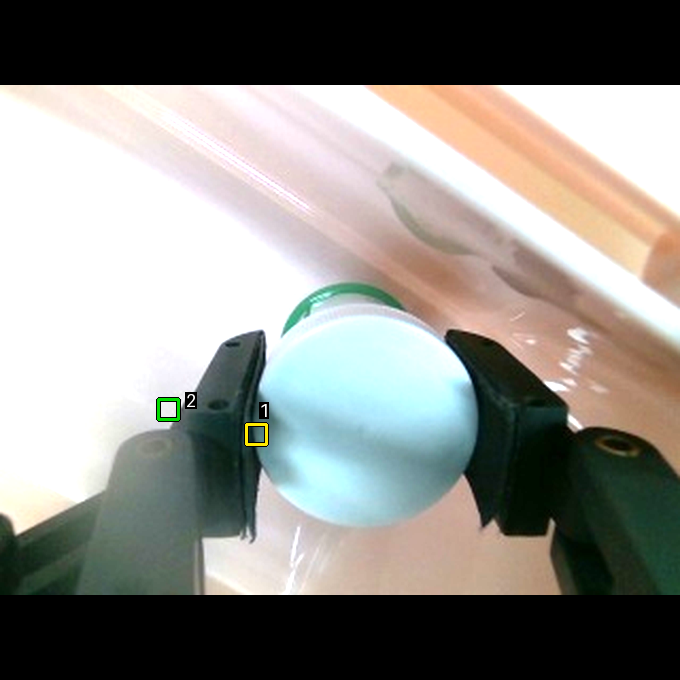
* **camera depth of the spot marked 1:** 8.2 cm
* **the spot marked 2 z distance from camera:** 17.7 cm
